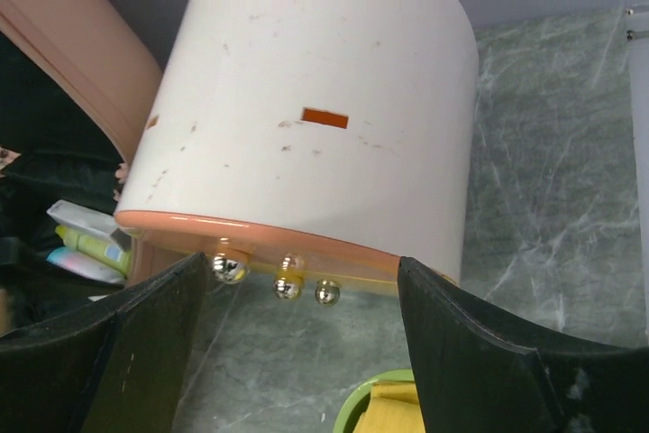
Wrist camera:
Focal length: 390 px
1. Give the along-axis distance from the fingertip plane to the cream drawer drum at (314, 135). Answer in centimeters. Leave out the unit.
6.7
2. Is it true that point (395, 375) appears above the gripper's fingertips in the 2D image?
no
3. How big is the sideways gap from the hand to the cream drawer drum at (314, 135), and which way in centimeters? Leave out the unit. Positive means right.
+0.5
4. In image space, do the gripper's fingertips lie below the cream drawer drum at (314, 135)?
yes
